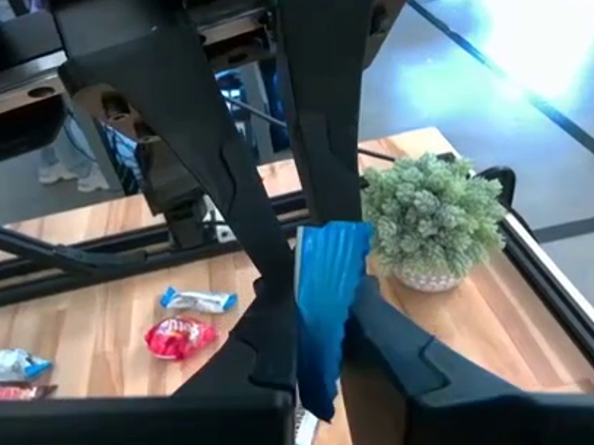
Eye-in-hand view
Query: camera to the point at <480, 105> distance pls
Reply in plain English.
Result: Estimated at 96.0 inches.
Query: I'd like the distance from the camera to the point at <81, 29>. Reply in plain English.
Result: 3.8 inches.
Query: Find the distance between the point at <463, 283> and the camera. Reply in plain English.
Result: Roughly 21.1 inches from the viewpoint.
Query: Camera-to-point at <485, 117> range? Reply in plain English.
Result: Somewhere near 92.4 inches.
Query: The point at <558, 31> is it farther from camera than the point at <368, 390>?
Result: Yes.
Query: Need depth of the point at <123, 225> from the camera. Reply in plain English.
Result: Close to 27.6 inches.
